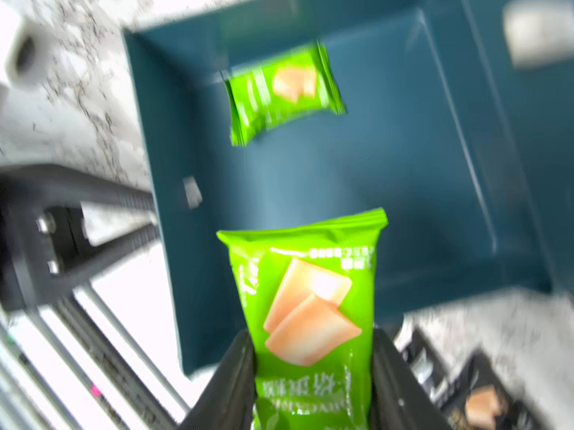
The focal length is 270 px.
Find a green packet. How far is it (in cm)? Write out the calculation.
Location: (286, 87)
Endpoints: (231, 109), (332, 76)
Apparent span = sqrt((332 - 231)**2 + (109 - 76)**2) = 106 px
Physical span ~ 7.9 cm
Distance from the camera = focal length * physical span / apparent span = 270 * 7.9 / 106 = 20.1 cm
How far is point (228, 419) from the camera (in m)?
0.06
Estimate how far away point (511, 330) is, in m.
0.26
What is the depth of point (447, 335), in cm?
25.6
